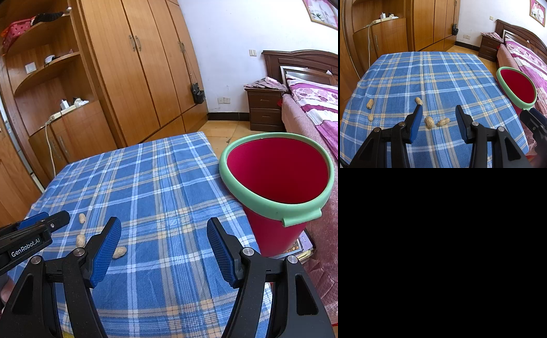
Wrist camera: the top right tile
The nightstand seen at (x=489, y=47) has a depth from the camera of 159.2 centimeters.
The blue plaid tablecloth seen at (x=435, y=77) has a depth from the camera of 30.4 centimeters.
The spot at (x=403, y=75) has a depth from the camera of 29.9 centimeters.
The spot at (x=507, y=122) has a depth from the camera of 18.9 centimeters.
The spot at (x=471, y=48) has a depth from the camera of 210.4 centimeters.
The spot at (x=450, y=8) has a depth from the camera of 115.5 centimeters.
